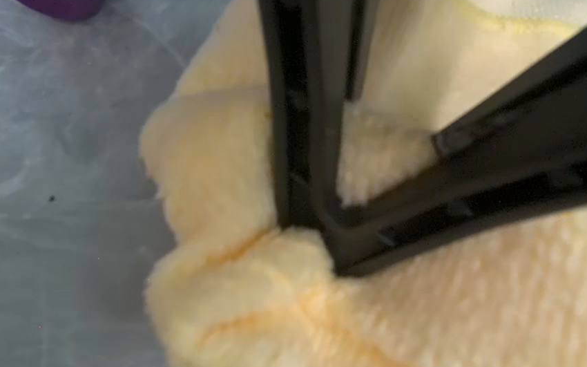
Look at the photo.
Relative to the camera, the point at [25, 59] sits at a depth of 12.3 centimetres.
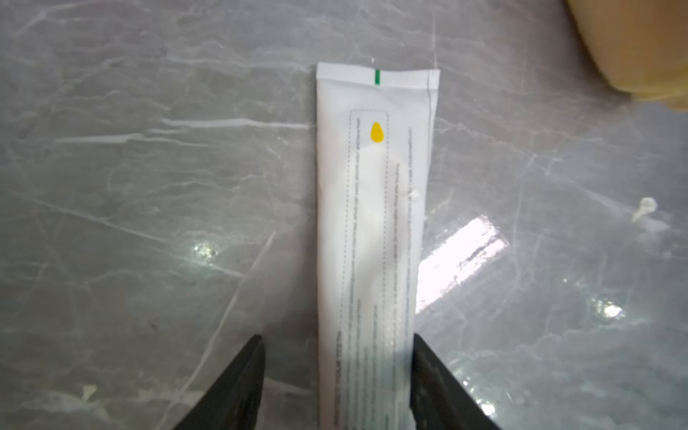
Relative to the camera, the point at [529, 201] sits at a depth of 10.6 centimetres.
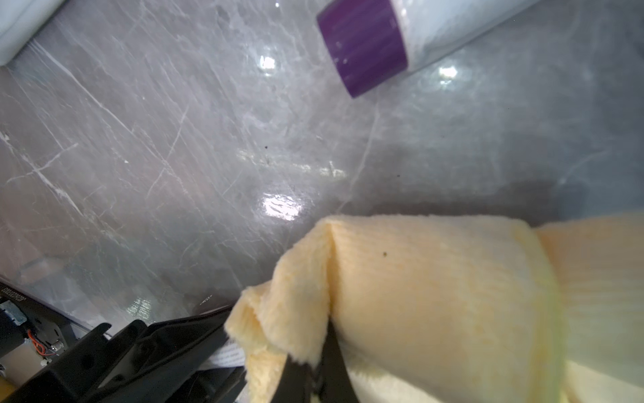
Relative to the camera, the point at [429, 165] sits at a depth of 9.3 centimetres.
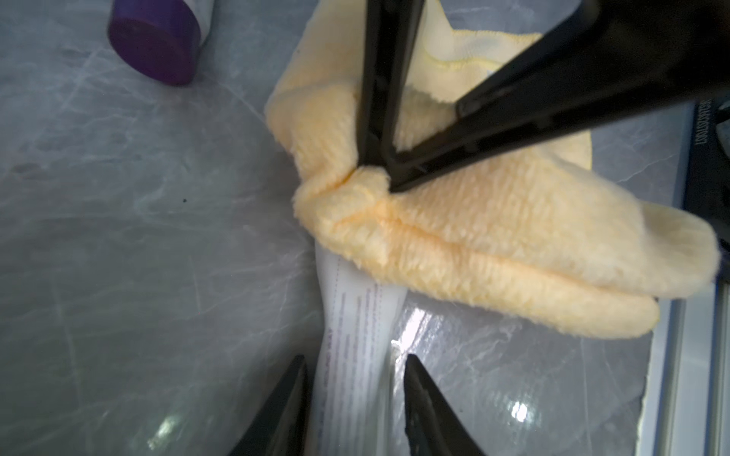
Relative to the camera, the point at [411, 337] sits at a depth of 10.9 centimetres.
